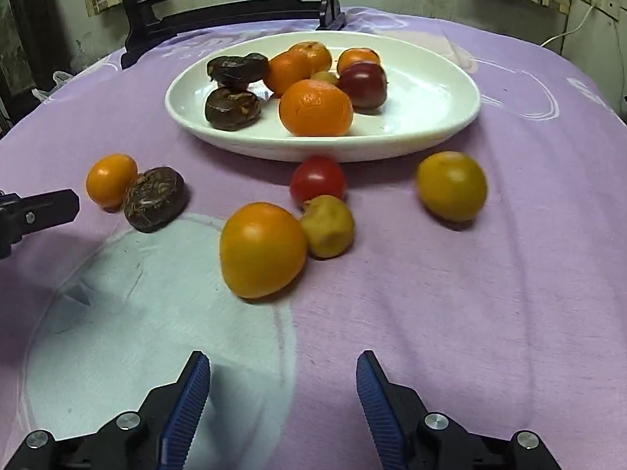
For the yellow-green fruit seen at (328, 221) versus the orange fruit seen at (262, 240), the bigger one in real life is the orange fruit.
Horizontally in the image, the yellow-green fruit seen at (328, 221) is, relative to the white plate seen at (431, 101), to the left.
Which way the orange fruit seen at (262, 240) moves to reach the white plate seen at (431, 101), left or right in the image: right.
The side of the image the red tomato seen at (319, 175) must move toward to reach the white plate seen at (431, 101) is the right.
toward the white plate seen at (431, 101), the camera-relative depth direction for the orange fruit seen at (262, 240): farther
the yellow-green fruit seen at (328, 221) is the destination; in depth from the camera, the white plate seen at (431, 101) goes closer
The way the white plate seen at (431, 101) must go, vertically in the frame, to land at the orange fruit seen at (262, 240) is down.
